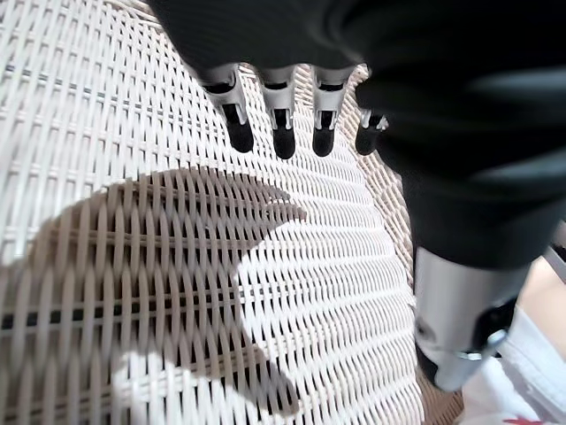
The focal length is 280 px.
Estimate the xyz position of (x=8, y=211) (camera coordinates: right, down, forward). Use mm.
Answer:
(-97, -6, 95)

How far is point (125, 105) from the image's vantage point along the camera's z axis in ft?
0.49

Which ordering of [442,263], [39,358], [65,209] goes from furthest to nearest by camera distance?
[65,209] → [39,358] → [442,263]

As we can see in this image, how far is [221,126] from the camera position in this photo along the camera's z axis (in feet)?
0.64

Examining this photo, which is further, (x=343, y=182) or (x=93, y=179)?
(x=343, y=182)

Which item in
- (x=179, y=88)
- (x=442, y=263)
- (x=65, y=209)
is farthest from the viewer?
(x=179, y=88)

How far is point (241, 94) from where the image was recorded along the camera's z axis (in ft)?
0.39

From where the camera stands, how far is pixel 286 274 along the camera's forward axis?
0.534 ft

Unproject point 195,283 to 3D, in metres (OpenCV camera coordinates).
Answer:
(-0.043, 0.025, 0.126)

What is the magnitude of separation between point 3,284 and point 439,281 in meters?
0.13

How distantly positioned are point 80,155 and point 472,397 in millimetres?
278

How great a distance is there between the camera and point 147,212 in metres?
0.13

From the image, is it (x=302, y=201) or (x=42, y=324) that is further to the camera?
(x=302, y=201)

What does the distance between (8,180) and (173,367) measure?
91 mm

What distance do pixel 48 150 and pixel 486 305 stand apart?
16.0 centimetres

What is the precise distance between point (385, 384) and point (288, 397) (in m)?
0.07

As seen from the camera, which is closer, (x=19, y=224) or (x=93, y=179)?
(x=19, y=224)

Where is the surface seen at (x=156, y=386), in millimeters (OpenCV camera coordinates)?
(-47, 56, 98)

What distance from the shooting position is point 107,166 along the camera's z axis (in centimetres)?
12.6

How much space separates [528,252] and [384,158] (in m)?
0.03

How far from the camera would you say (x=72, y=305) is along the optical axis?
94mm

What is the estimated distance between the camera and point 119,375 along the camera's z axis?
0.09 meters

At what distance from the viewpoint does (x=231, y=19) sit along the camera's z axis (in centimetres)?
6.3
